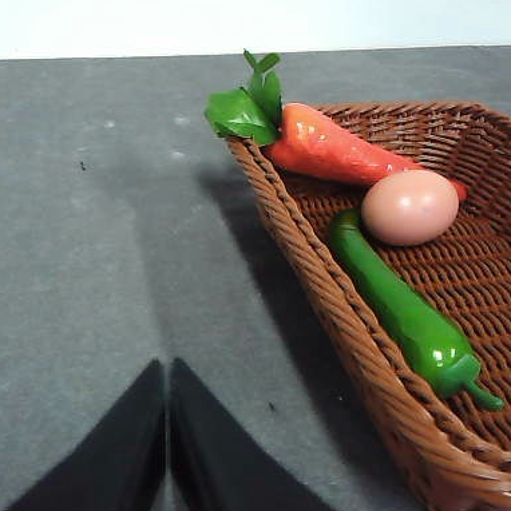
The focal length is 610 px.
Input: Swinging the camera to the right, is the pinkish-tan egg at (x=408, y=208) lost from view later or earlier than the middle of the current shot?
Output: later
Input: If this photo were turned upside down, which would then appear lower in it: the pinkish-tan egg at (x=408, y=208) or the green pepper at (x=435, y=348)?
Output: the pinkish-tan egg
